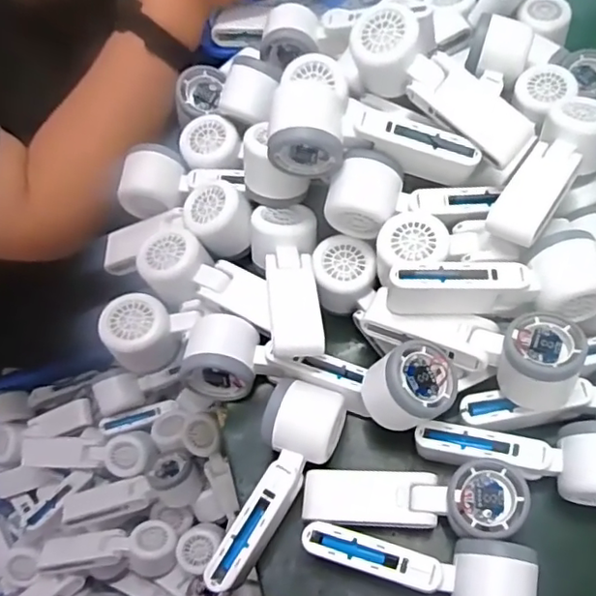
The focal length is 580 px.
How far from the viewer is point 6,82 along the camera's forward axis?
0.744 meters

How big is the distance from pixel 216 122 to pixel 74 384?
0.497 m

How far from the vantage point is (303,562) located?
0.426 m

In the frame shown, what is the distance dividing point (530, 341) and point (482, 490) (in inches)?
4.48

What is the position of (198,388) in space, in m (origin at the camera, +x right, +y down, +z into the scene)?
(-0.081, 0.076, 0.485)

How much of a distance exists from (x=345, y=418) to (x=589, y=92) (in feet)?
1.335

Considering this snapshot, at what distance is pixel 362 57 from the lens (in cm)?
48.2

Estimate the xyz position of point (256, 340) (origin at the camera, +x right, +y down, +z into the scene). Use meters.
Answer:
(-0.033, 0.036, 0.490)

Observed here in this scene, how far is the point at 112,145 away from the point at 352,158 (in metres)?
0.288

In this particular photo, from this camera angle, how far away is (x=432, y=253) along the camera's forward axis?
0.441 meters

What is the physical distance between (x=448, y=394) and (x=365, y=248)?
0.155 metres

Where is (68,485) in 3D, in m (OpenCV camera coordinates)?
(-0.298, 0.247, 0.773)

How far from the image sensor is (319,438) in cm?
43.4

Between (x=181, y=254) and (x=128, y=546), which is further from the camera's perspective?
(x=128, y=546)

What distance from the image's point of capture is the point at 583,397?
41.7 cm

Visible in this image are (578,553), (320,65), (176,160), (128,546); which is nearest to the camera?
(578,553)

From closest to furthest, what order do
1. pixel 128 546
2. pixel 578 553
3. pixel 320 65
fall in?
1. pixel 578 553
2. pixel 320 65
3. pixel 128 546

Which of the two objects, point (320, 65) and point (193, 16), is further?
point (193, 16)

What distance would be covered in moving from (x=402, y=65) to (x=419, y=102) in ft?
0.101

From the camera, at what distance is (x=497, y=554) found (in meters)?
0.365

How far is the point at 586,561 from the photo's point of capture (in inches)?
15.58

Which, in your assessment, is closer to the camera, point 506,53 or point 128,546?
point 506,53

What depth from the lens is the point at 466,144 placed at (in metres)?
0.457
